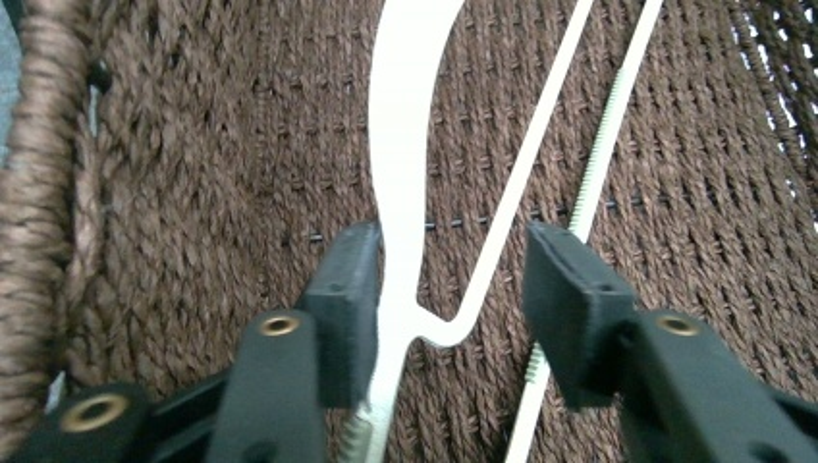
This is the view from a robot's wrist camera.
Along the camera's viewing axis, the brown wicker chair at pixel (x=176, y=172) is 3.7 inches out.
